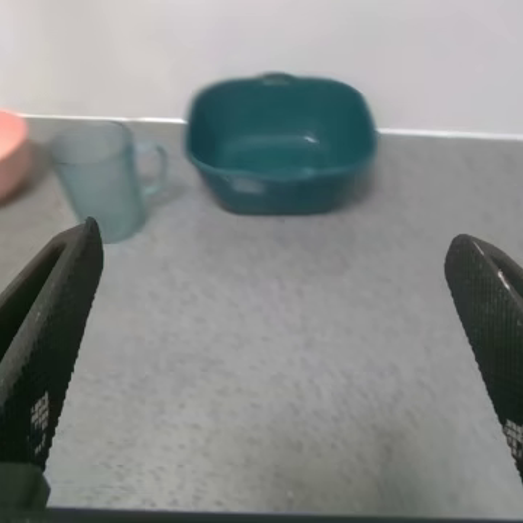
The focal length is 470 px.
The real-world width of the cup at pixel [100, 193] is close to 0.108m.
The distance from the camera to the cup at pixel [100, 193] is 0.471m.
